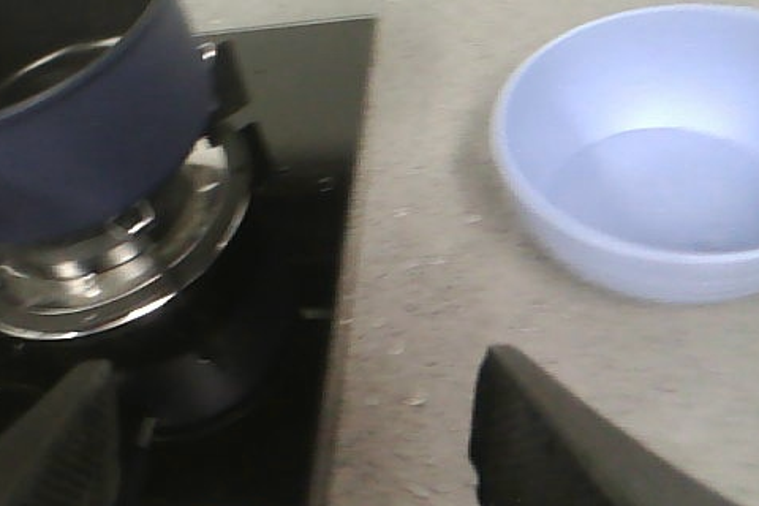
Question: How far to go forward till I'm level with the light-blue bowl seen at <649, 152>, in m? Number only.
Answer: 0.275

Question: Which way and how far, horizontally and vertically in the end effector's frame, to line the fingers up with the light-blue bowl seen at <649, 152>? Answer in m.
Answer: right 0.180, down 0.045

